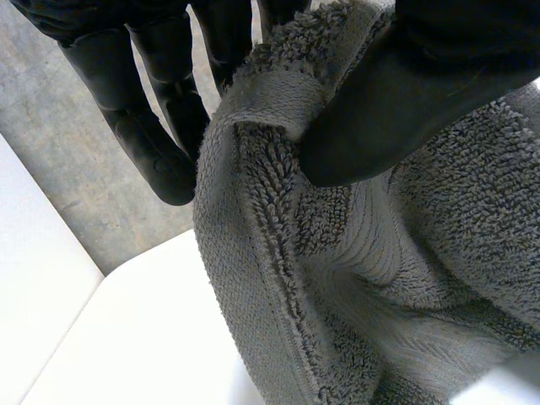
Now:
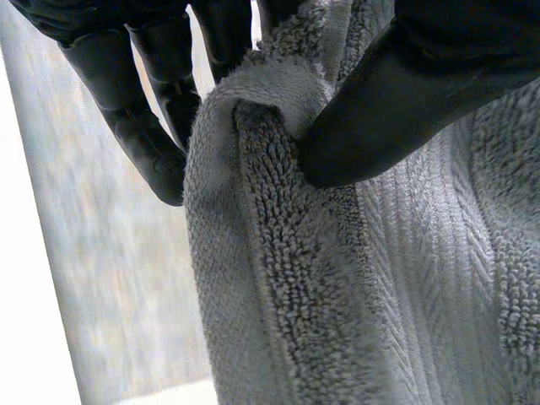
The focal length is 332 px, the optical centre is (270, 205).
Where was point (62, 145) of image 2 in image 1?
out of view
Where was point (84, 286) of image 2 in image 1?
[51, 154]
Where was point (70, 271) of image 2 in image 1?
[29, 141]
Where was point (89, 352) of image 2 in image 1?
[83, 218]
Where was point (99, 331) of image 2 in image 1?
[85, 196]
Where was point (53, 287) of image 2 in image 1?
[18, 160]
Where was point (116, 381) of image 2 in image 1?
[120, 240]
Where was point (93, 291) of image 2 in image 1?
[62, 157]
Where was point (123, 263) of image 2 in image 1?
[81, 121]
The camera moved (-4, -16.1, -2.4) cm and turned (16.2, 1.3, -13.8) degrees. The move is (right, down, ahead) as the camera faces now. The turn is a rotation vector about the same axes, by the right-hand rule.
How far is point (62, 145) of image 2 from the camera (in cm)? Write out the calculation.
Same point in image 1: out of view, so can't triangulate
Depth by eye ≈ 56.7 cm
